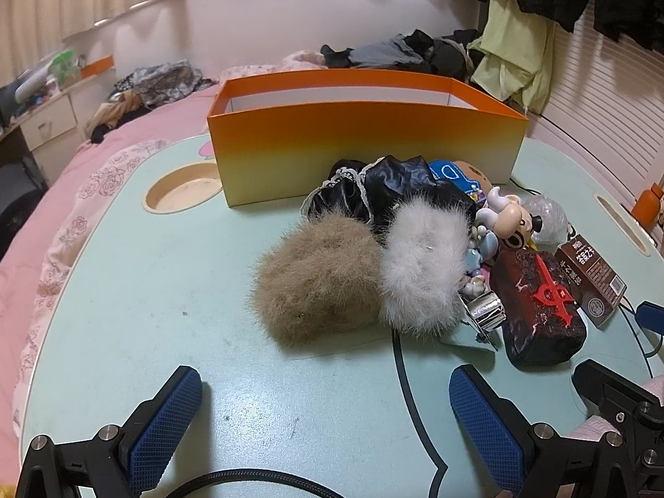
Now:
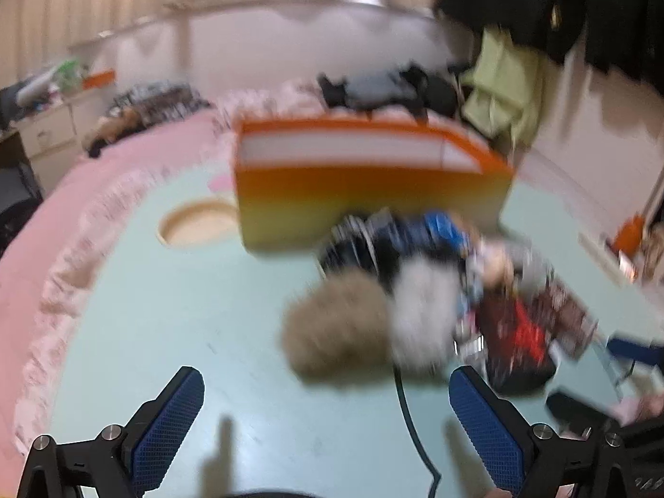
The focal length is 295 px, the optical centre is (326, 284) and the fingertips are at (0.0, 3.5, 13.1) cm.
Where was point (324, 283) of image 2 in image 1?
[303, 230]
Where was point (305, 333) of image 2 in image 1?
[279, 287]
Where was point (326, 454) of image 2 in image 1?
[309, 430]
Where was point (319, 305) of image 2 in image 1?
[295, 254]
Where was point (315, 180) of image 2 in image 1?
[299, 125]
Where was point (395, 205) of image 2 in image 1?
[394, 153]
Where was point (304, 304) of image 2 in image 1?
[278, 255]
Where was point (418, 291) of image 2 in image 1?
[417, 236]
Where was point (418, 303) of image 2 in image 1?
[417, 251]
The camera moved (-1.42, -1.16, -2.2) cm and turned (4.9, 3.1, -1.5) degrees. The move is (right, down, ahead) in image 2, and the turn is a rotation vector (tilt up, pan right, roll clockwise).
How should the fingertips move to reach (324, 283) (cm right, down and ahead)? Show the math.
In image 1: (303, 230)
Lens distortion: small
Corrected for the turn = (303, 230) rotated by (-4.9, -3.1, 1.5) degrees = (288, 255)
Parallax in x = 288 - 324 = -36 px
Pixels from centre = 288 - 326 = -38 px
Depth = (focal length * move right - pixels from centre * move ahead) / parallax = (295 * (-1.42) - (-38) * (-2.2)) / (-36) = (-418.9 - 83.6) / (-36) = -502.5 / (-36) = 14.0 cm
Right of the camera = (x - centre x) * depth / focal length = (324 - 326) * 14.0 / 295 = -0.1 cm
Down from the camera = (y - centre y) * depth / focal length = (283 - 284) * 14.0 / 295 = 0.0 cm
From the fingertips = (right, down, depth) - fingertips = (-0.1, 0.0, 14.0) - (0.0, 3.5, 13.1) = (-0.1, -3.5, 0.9) cm
Between the fingers? no
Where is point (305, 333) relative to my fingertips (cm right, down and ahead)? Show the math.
In image 1: (279, 287)
Lens distortion: small
Corrected for the turn = (279, 287) rotated by (-4.9, -3.1, 1.5) degrees = (262, 311)
Parallax in x = 262 - 305 = -43 px
Pixels from centre = 262 - 326 = -64 px
Depth = (focal length * move right - pixels from centre * move ahead) / parallax = (295 * (-1.42) - (-64) * (-2.2)) / (-43) = (-418.9 - 140.8) / (-43) = -559.7 / (-43) = 13.0 cm
Right of the camera = (x - centre x) * depth / focal length = (305 - 326) * 13.0 / 295 = -0.9 cm
Down from the camera = (y - centre y) * depth / focal length = (333 - 284) * 13.0 / 295 = 2.2 cm
From the fingertips = (right, down, depth) - fingertips = (-0.9, 2.2, 13.0) - (0.0, 3.5, 13.1) = (-0.9, -1.3, -0.1) cm
Between the fingers? maybe
